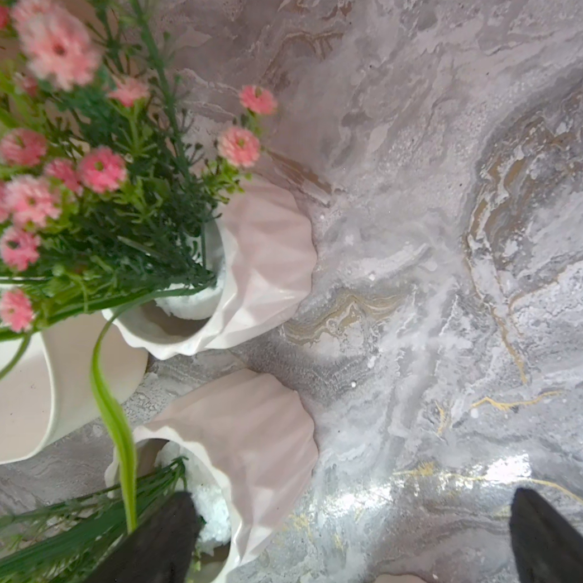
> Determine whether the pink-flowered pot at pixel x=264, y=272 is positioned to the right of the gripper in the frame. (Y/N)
N.
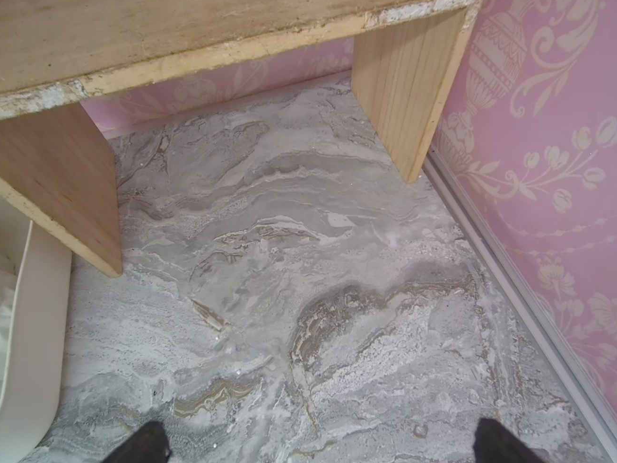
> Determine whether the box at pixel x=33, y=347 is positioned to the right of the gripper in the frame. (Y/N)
N.
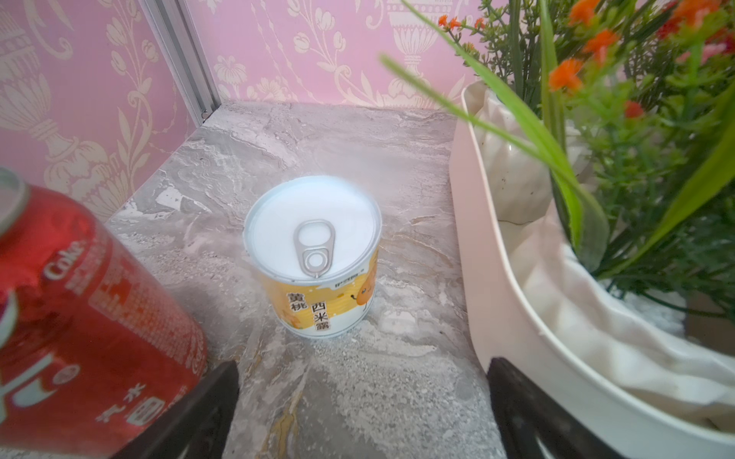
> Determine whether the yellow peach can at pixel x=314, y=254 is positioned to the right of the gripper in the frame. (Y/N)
N.
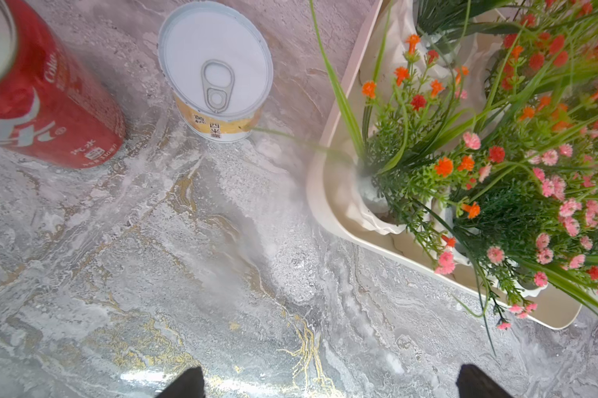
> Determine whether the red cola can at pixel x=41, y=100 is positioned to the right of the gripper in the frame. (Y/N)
N.
